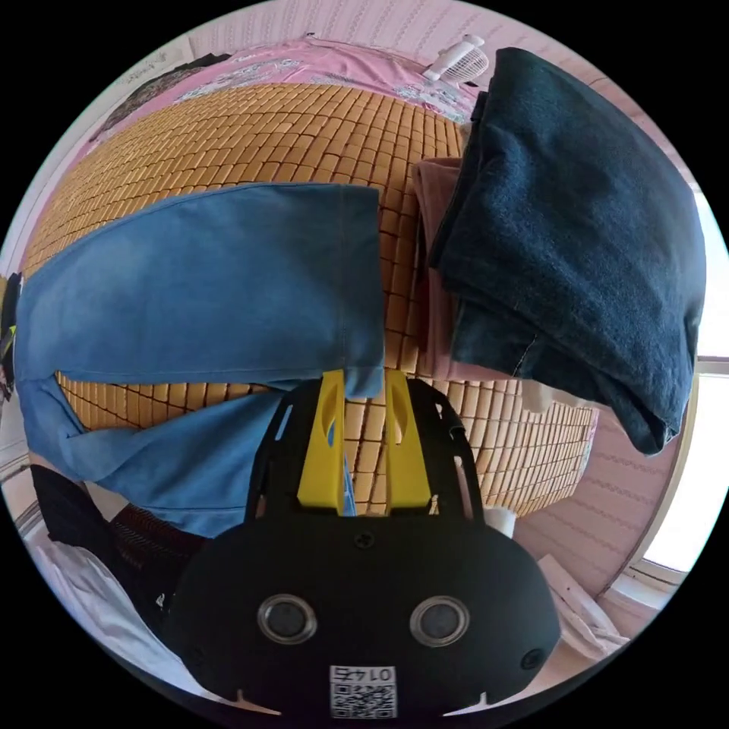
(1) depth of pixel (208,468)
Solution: About 6.8 inches from the camera.
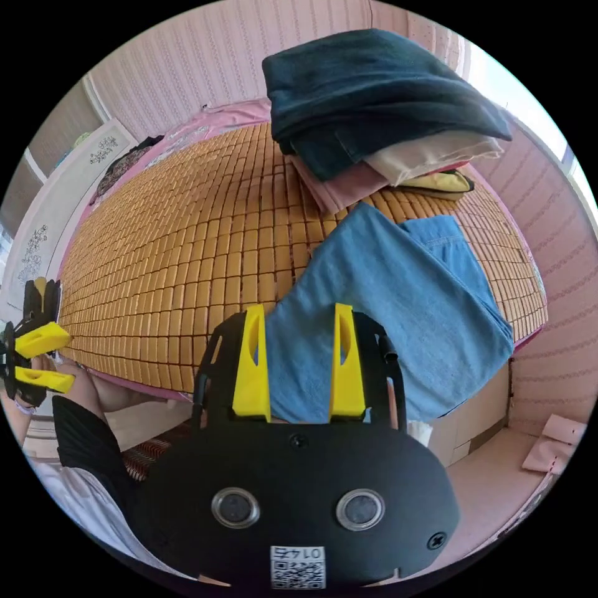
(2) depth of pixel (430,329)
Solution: About 5.8 inches from the camera.
